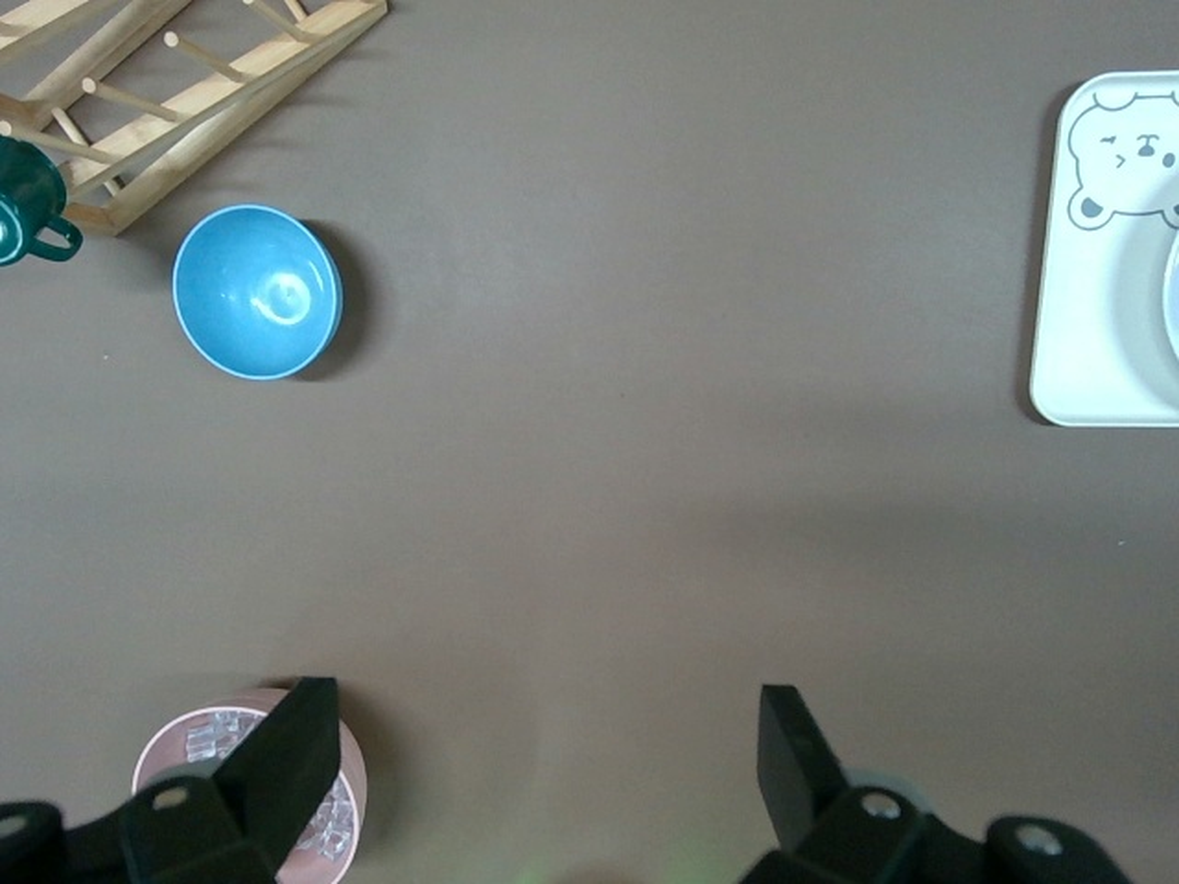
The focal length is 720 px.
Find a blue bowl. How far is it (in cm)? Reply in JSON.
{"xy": [255, 280], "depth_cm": 58.9}
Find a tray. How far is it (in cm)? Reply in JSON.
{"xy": [1102, 360], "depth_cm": 57.1}
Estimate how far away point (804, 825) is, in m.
0.12
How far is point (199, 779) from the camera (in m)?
0.11
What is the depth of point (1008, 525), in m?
0.60
